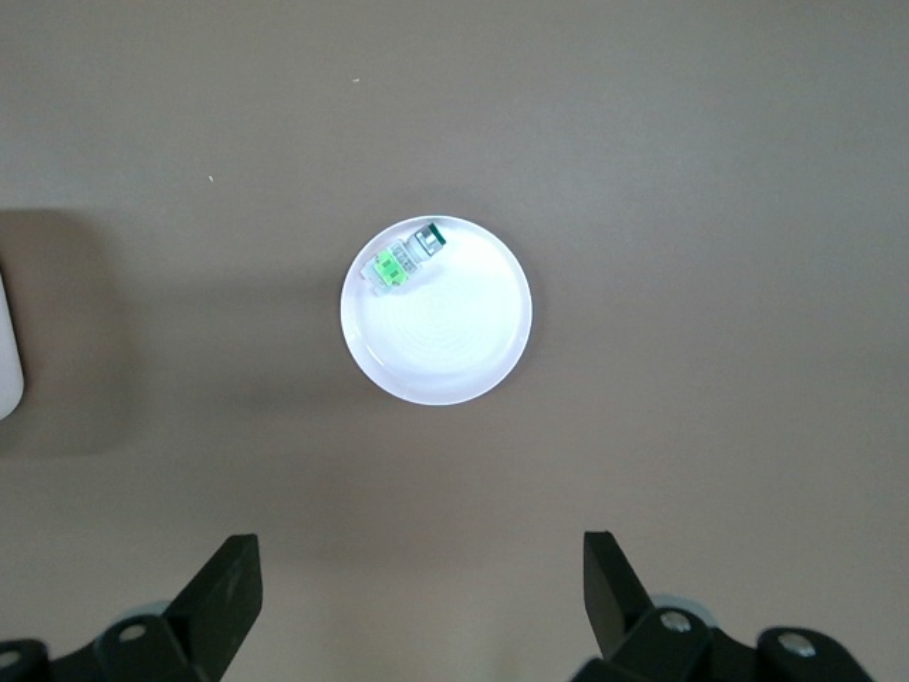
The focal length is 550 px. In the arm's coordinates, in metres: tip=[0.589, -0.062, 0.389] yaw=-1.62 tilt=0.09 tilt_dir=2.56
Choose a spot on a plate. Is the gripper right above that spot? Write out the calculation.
Plate: pixel (441, 340)
Where the gripper would land: (460, 329)
Error right in the image ≈ -0.019 m
Error up in the image ≈ -0.011 m
Image right, in the arm's axes = (cos(yaw), sin(yaw)) = (cos(-1.62), sin(-1.62)) = (-0.049, -0.999)
Image up, in the arm's axes = (-sin(yaw), cos(yaw)) = (0.999, -0.049)
Move = error right * image right + error up * image up = -0.019 * (-0.049, -0.999) + (-0.011) * (0.999, -0.049) = (-0.010, 0.020) m
New position = tip + move = (0.589, -0.062) + (-0.010, 0.020) = (0.579, -0.042) m
Distance to move = sqrt((-0.010)^2 + 0.020^2) = 0.022 m
Lined up (within 0.02 m)? 0.022 >= 0.02, so no
